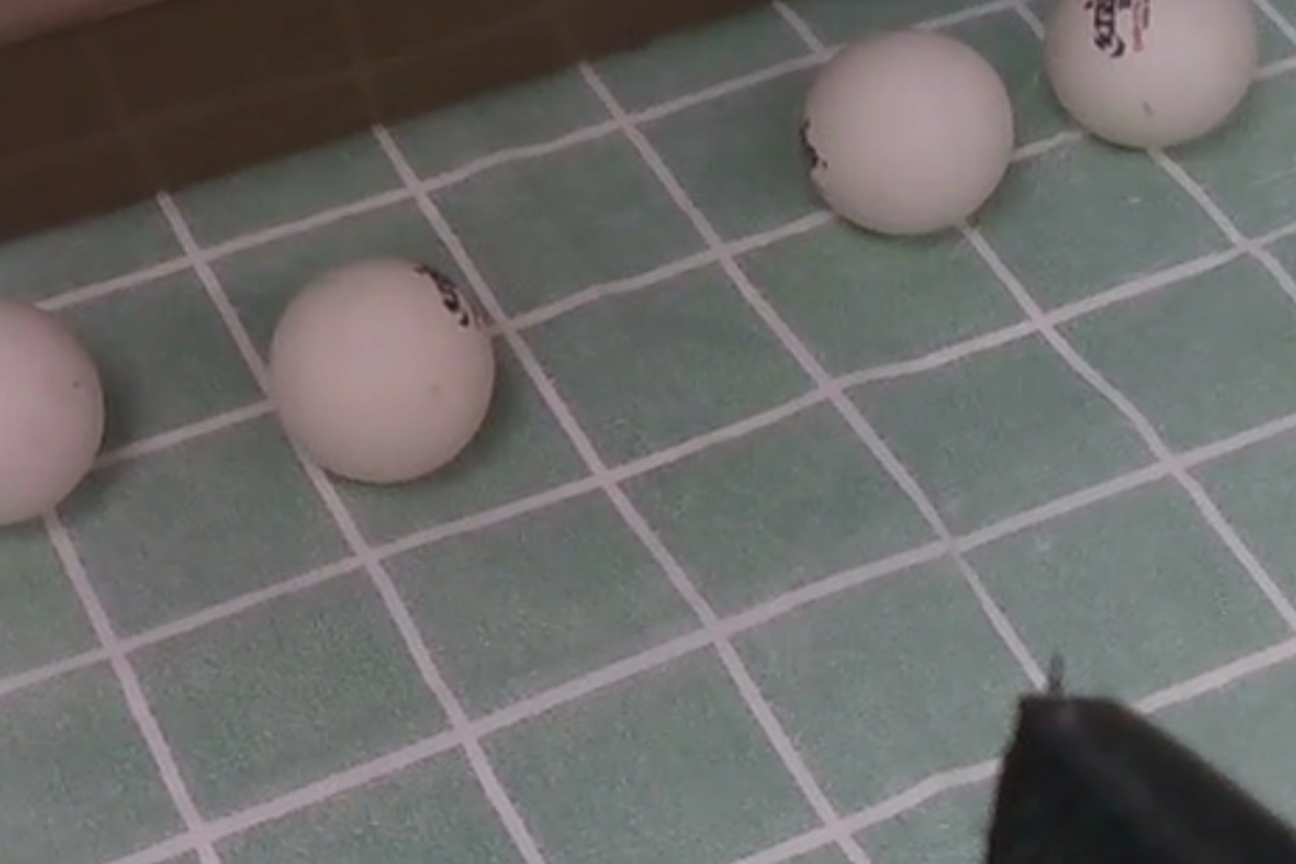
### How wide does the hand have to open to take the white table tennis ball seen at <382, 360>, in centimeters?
3.9

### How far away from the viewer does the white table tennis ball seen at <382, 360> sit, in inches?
16.9

